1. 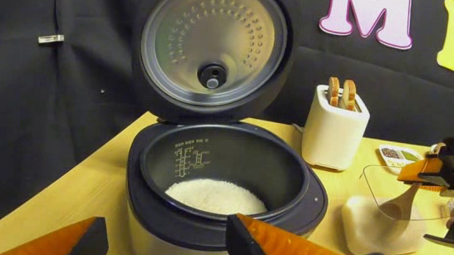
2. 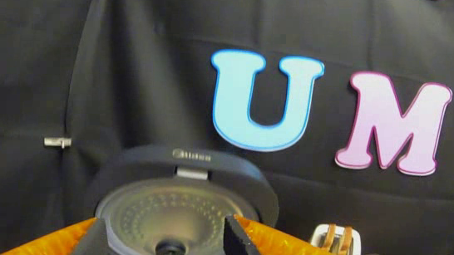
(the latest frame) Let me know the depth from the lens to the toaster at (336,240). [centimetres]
The z-distance from the camera to the toaster at (336,240) is 52.1 centimetres.
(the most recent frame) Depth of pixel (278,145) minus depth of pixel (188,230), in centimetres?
From the viewpoint, pixel (278,145) is farther than pixel (188,230) by approximately 43.7 centimetres.
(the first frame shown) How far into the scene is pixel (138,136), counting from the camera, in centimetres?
The distance from the camera to pixel (138,136) comes out to 36.0 centimetres.
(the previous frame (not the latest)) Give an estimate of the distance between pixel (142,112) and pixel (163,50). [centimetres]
The straight-line distance between pixel (142,112) and pixel (163,50) is 64.3 centimetres.
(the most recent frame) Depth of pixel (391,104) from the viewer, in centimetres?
Pixel (391,104) appears at a camera distance of 66.1 centimetres.
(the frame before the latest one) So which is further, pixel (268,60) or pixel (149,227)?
Looking at pixel (268,60) and pixel (149,227), the one further back is pixel (268,60).
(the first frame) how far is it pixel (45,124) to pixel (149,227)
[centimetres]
Straight-line distance, pixel (45,124) to pixel (149,227): 83.9 centimetres.
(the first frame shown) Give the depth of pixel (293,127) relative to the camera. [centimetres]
The range from the camera to pixel (293,127) is 82.3 centimetres.
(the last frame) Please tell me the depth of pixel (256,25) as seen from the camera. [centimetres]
The depth of pixel (256,25) is 75.7 centimetres.
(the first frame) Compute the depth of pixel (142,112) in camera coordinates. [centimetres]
The camera is separated from pixel (142,112) by 93.5 centimetres.
